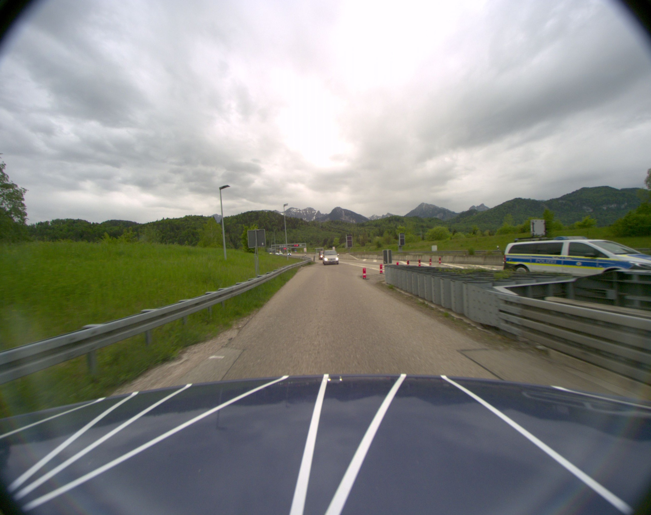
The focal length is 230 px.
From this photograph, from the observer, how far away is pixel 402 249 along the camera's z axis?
200ft

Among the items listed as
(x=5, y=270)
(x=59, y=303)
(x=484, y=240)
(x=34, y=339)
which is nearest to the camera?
(x=34, y=339)

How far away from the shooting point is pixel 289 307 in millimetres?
7563

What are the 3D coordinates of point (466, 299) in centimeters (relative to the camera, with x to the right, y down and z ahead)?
(306, 85, 499)

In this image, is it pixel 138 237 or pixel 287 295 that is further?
pixel 138 237

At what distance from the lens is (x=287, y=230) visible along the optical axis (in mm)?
41565

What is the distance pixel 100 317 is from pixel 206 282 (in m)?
3.85

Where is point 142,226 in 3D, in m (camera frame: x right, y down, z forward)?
(-21.91, -3.92, 27.19)

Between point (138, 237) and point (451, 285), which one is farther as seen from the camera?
point (138, 237)

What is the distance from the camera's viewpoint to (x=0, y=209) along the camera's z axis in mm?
22874

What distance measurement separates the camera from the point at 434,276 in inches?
305

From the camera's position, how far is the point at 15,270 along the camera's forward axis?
21.2ft

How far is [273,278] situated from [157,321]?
825cm

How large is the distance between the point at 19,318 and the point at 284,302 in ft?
19.4

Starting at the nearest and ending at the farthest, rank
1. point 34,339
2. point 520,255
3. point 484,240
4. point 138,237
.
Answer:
1. point 34,339
2. point 520,255
3. point 138,237
4. point 484,240

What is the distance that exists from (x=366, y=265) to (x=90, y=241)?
74.8ft

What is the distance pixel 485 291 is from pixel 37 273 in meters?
11.9

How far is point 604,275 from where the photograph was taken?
28.5ft

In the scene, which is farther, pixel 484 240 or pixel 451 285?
pixel 484 240

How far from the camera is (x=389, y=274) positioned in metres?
10.9

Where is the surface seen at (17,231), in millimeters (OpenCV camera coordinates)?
(-32160, -2997, 23803)

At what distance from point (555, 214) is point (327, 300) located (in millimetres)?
47114

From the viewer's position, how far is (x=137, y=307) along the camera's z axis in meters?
6.06
